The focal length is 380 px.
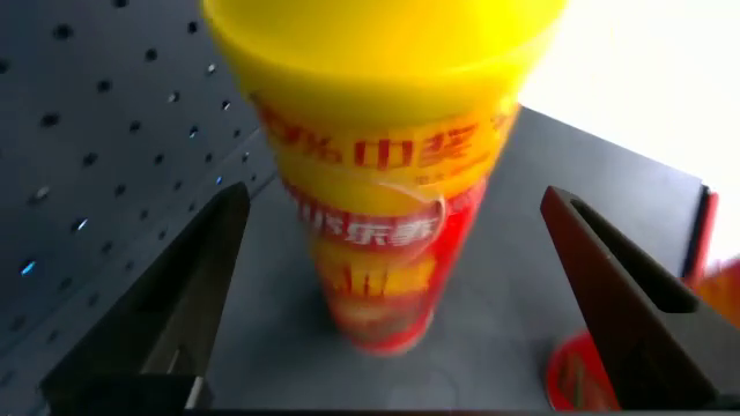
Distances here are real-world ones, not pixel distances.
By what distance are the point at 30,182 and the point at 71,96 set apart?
0.146 ft

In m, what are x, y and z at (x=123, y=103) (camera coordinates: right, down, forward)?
(-0.129, -0.059, 0.195)

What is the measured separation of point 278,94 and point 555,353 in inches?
9.34

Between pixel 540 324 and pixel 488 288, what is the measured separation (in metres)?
0.038

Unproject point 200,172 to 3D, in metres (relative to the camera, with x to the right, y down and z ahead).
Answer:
(-0.117, -0.030, 0.258)

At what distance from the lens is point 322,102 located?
0.063 meters

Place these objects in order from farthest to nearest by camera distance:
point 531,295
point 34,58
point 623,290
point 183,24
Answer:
point 531,295 > point 183,24 > point 34,58 > point 623,290

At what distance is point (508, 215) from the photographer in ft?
0.952

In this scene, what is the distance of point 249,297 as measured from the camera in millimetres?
260

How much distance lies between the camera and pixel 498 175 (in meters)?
0.313

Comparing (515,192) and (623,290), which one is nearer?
(623,290)

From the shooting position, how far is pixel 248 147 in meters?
0.286

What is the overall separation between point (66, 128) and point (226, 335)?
147 mm

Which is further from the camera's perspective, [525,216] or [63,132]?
[525,216]

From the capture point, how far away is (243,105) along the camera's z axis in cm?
26.3

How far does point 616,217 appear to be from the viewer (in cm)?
28.4

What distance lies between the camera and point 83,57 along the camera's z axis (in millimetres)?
171

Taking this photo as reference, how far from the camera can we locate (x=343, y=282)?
131 millimetres

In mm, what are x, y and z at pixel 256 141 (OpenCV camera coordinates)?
(-89, -58, 290)

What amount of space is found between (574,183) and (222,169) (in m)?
0.274

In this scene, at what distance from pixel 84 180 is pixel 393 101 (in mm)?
205

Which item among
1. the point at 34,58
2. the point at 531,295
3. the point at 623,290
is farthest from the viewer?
the point at 531,295

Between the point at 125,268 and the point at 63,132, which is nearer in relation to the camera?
the point at 63,132
